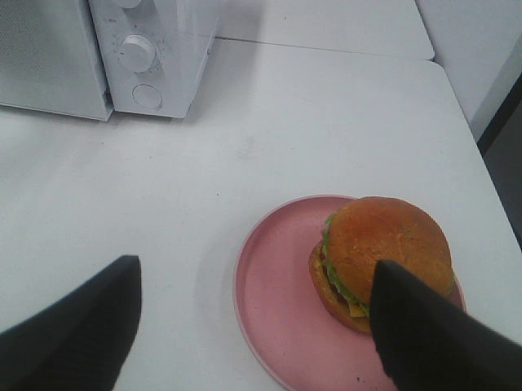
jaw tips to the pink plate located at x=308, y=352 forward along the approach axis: 16.7 centimetres
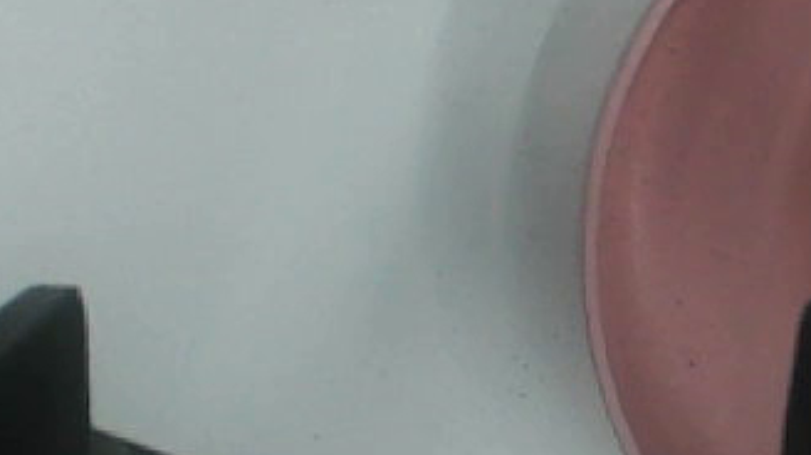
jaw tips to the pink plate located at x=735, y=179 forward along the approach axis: 16.2 centimetres
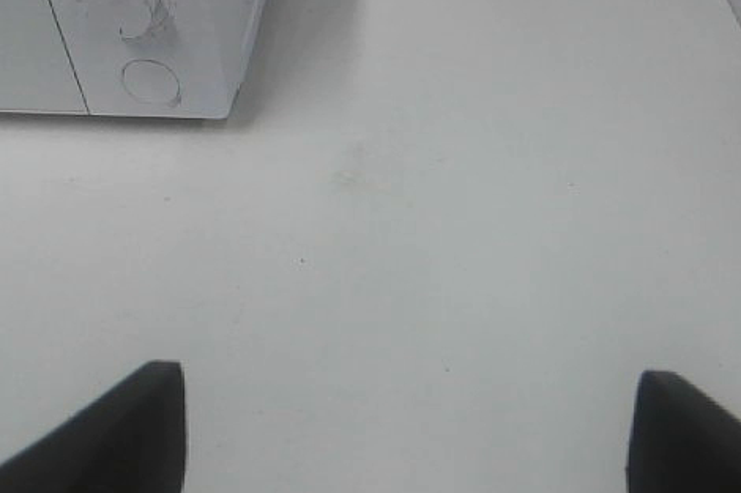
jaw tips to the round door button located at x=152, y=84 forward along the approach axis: 40.1 centimetres
